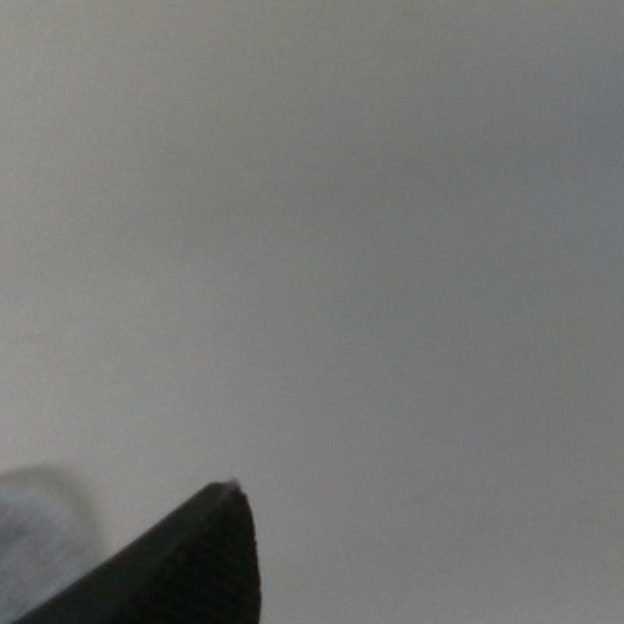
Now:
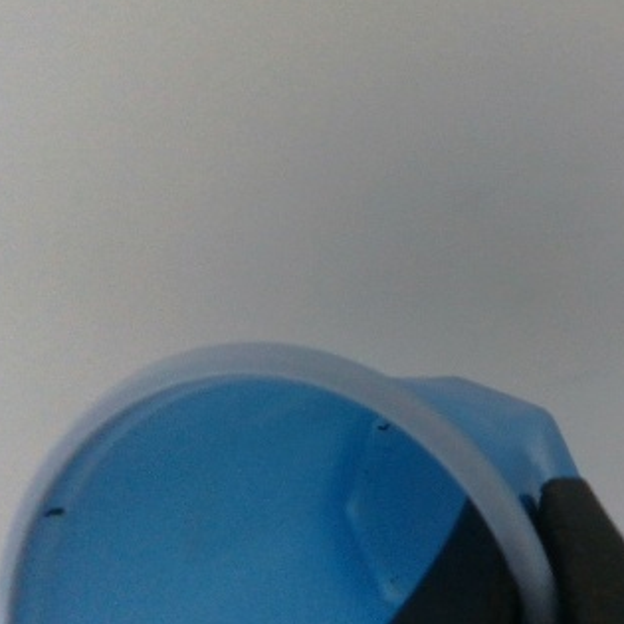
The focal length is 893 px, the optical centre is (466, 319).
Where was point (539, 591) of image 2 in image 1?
on the gripper
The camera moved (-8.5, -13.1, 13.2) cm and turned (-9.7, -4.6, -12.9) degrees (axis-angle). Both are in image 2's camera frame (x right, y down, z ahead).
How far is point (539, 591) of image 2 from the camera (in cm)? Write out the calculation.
Match in image 1: it moves with the camera, so can't triangulate
Estimated depth ≈ 9.8 cm
